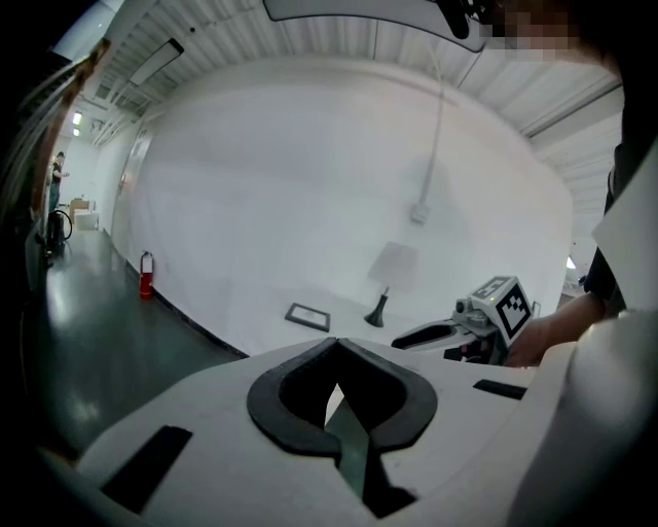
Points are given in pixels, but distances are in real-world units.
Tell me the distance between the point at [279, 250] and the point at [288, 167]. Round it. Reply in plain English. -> The distance separating the point at [279, 250] and the point at [288, 167] is roughly 51 cm.
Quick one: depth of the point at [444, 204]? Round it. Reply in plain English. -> The distance between the lens and the point at [444, 204] is 76 cm.
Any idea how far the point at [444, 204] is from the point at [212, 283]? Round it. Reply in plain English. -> The point at [444, 204] and the point at [212, 283] sit about 160 cm from each other.
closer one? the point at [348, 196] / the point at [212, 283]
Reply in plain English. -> Of the point at [348, 196] and the point at [212, 283], nearest the camera position is the point at [348, 196].
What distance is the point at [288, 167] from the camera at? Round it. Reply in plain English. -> The camera sees the point at [288, 167] at a depth of 83 cm.
